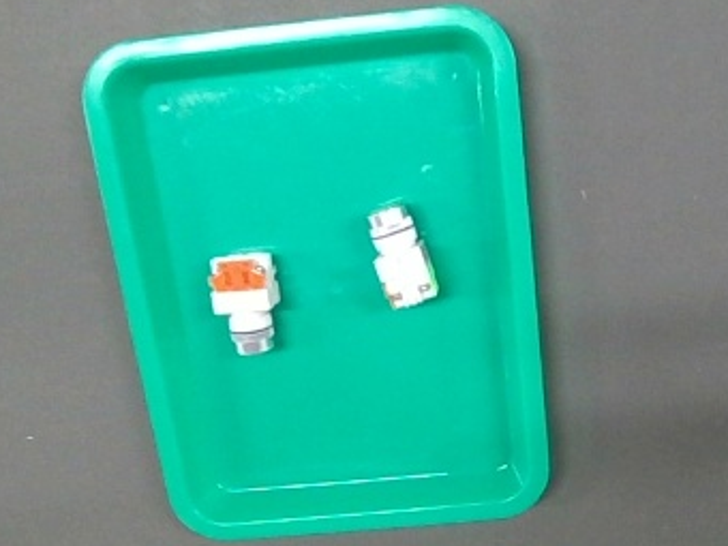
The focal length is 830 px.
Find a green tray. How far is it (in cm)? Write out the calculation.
Pixel: (324, 431)
Endpoints: (295, 25), (341, 530)
Size in pixels = sqrt((341 - 295)^2 + (530 - 25)^2) = 507 px
Actual size ≈ 33.0 cm
Distance from the camera = focal length * actual size / size in pixels = 830 * 33.0 / 507 = 54.0 cm
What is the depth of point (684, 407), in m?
0.58
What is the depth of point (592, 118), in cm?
52.5
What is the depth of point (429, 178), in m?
0.54
